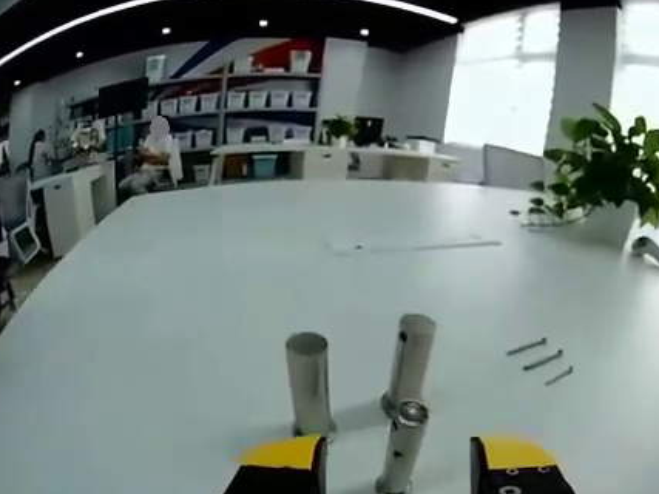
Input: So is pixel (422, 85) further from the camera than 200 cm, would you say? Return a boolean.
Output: true
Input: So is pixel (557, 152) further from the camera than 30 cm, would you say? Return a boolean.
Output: true
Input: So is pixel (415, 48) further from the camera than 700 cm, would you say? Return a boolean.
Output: false
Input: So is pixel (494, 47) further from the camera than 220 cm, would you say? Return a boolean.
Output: true
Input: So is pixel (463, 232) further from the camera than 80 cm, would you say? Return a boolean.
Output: false
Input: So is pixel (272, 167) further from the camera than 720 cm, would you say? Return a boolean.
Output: false
